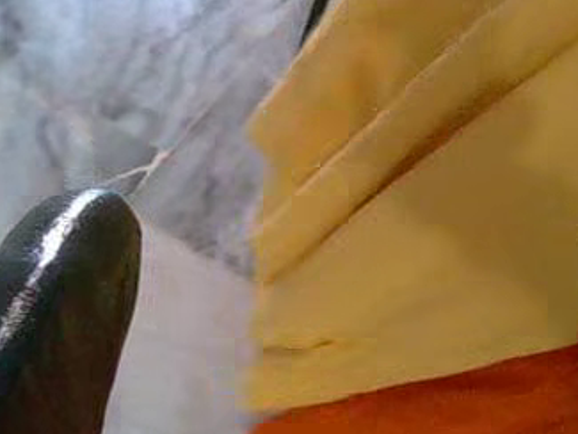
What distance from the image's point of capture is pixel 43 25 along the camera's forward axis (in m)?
0.91

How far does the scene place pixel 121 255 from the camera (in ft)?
0.29

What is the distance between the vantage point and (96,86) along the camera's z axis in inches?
35.23

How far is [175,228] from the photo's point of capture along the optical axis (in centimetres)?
83.3

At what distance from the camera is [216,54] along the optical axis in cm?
97.3

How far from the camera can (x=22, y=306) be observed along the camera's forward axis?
0.228ft

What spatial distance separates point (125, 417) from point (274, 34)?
57.5cm

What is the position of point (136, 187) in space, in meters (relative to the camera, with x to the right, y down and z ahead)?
(-0.176, -0.035, 0.843)

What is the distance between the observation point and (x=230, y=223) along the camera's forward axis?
2.818ft

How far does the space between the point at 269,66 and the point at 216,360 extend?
427 mm

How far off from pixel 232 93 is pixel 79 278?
2.930ft

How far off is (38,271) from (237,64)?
0.93 m

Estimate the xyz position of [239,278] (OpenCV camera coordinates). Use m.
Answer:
(-0.055, 0.069, 0.828)

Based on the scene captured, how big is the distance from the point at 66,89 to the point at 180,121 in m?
0.14

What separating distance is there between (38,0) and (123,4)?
0.11m

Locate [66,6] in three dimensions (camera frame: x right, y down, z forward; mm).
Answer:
(-288, -275, 938)

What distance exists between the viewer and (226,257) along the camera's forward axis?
0.84 meters

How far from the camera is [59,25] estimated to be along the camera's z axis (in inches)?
36.26
